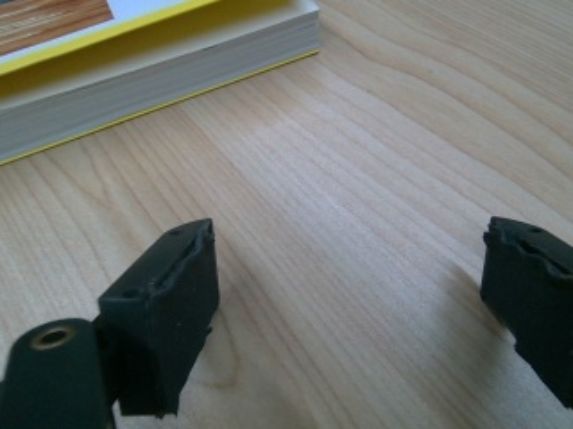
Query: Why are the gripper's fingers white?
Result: The gripper's fingers are actually black, not white.
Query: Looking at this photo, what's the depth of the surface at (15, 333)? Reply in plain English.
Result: 106 mm, roughly.
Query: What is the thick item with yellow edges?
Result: It is a book, seen from the side of its pages.
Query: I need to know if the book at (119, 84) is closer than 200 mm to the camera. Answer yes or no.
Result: Yes.
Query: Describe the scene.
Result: A thick book with yellow edges on its cover lies on a light wood-grain surface, partly cut off at the upper left. Two dark gripper fingers reach in from the lower left and the right, with nothing between them but the bare surface.
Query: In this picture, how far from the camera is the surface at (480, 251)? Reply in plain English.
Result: Maybe 108 mm.
